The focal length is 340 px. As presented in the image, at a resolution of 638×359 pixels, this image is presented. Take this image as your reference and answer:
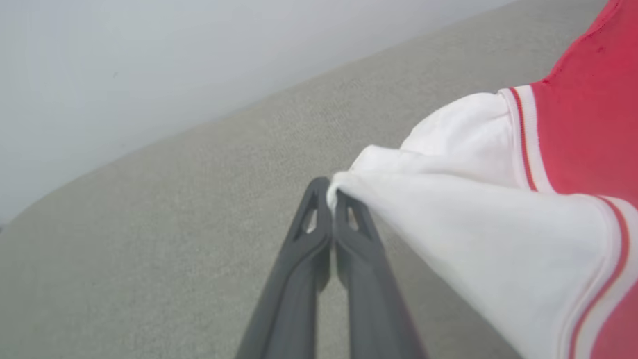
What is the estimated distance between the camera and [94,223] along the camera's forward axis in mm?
355

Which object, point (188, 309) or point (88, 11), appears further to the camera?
point (88, 11)

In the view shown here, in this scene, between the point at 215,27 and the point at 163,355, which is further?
the point at 215,27

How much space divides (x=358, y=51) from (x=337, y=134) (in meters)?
0.324

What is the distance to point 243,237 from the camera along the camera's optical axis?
0.275 metres

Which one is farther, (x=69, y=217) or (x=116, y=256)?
(x=69, y=217)

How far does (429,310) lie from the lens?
0.200 meters

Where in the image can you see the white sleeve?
(462, 214)

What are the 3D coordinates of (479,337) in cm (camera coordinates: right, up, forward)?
(8.9, -8.8, 18.4)

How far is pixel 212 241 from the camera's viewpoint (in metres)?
0.282

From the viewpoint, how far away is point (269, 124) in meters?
0.382

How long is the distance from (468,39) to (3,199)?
2.567ft

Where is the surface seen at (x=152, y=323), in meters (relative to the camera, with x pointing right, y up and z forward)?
(-0.115, -0.100, 0.250)

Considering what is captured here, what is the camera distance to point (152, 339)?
24.1 cm

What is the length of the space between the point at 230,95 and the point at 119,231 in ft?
1.054

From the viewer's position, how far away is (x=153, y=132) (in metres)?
0.599

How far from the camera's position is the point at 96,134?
0.578m

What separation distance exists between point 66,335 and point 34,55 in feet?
1.343
